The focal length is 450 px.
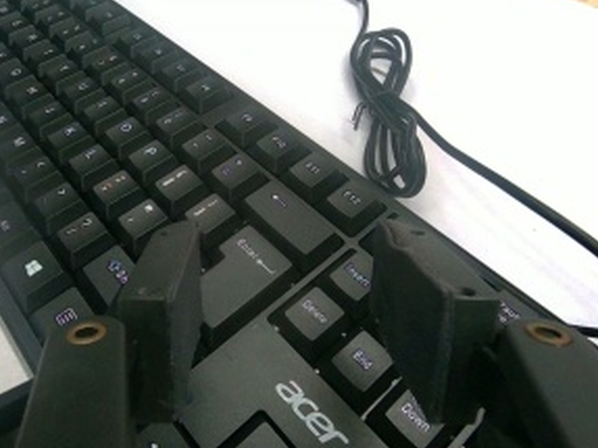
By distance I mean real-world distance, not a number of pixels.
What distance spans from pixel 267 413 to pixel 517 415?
72mm

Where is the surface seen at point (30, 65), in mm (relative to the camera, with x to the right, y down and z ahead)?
(-132, -78, 208)

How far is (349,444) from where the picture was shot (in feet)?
0.388

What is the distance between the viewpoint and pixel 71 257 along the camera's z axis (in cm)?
14.3

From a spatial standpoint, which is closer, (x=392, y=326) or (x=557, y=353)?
(x=557, y=353)

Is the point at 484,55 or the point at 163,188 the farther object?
the point at 484,55

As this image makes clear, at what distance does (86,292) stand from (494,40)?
0.850ft

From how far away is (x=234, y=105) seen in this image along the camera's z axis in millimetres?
194

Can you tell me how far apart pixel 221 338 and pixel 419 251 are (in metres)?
0.070

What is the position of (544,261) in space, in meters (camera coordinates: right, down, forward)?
(0.091, 0.014, 0.180)

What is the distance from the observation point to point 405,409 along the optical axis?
0.120 m

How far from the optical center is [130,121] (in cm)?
18.1

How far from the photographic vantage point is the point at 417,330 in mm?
83

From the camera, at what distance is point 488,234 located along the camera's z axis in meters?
0.186

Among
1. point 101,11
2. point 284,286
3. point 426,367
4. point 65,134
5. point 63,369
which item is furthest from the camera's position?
point 101,11

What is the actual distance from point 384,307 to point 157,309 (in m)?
0.049

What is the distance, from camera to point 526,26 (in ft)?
0.944

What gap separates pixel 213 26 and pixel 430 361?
0.247 metres

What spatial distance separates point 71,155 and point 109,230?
0.138 ft

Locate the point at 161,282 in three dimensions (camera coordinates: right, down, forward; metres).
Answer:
(-0.023, 0.010, 0.074)

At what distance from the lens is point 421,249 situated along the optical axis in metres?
0.088

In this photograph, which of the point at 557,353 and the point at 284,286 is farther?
the point at 284,286

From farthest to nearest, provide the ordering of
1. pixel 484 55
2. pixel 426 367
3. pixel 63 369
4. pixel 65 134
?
pixel 484 55, pixel 65 134, pixel 426 367, pixel 63 369
